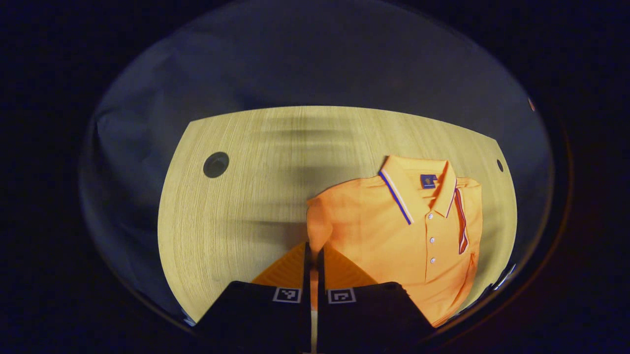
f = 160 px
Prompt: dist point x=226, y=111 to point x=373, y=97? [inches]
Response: 13.0in

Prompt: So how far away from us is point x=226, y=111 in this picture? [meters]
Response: 0.295m

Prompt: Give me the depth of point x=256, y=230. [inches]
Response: 7.3in

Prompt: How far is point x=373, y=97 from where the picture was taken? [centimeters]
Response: 27.2cm

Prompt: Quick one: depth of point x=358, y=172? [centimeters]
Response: 21.7cm

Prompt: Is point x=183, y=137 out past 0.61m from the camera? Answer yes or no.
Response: no

